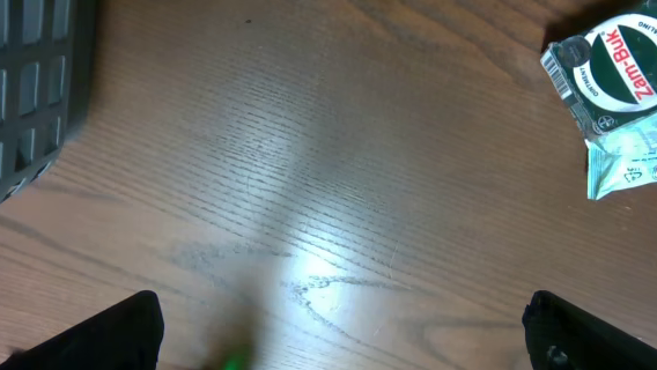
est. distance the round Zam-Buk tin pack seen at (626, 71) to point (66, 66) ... 323 mm
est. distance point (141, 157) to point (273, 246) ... 121 mm
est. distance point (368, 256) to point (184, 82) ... 190 mm
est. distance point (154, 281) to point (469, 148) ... 282 mm
